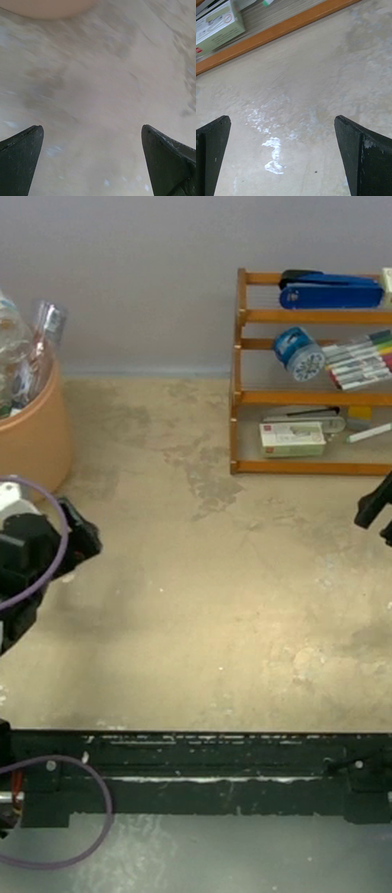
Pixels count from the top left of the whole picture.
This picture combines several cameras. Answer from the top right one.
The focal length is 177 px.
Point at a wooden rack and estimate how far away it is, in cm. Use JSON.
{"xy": [279, 34], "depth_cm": 30.6}
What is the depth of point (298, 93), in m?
0.29
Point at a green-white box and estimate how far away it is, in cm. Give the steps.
Position in the image: (214, 26)
Endpoints: (204, 14), (223, 44)
Apparent size = √((223 - 204)² + (44 - 14)²) = 36 px
Physical size ≈ 6.8 cm
Distance from the camera = focal length × physical size / apparent size = 177 × 6.8 / 36 = 33.4 cm
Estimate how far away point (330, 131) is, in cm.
26.6
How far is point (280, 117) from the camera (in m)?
0.30
